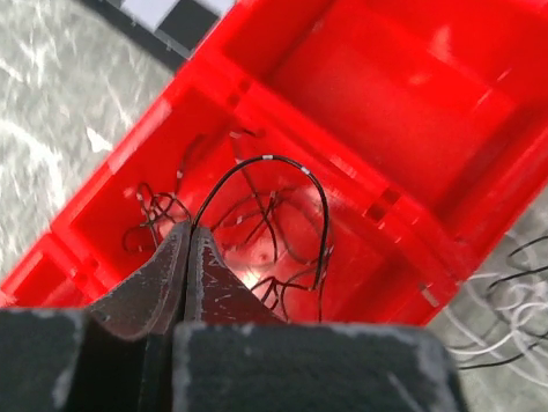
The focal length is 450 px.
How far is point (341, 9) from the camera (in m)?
0.303
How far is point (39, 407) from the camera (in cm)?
3.0
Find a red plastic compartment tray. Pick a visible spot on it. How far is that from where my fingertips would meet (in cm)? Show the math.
Where the fingertips would meet: at (194, 235), depth: about 14.9 cm
Red plastic compartment tray: at (382, 61), depth: about 29.1 cm
Forward = object depth - fingertip depth = 29.1 - 14.9 = 14.2 cm
Right of the fingertips: about 11.6 cm
Down from the fingertips: about -9.5 cm
Distance = sqrt(forward^2 + right^2 + down^2) = sqrt(14.2^2 + 11.6^2 + (-9.5)^2) = 20.7 cm
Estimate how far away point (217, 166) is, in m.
0.304
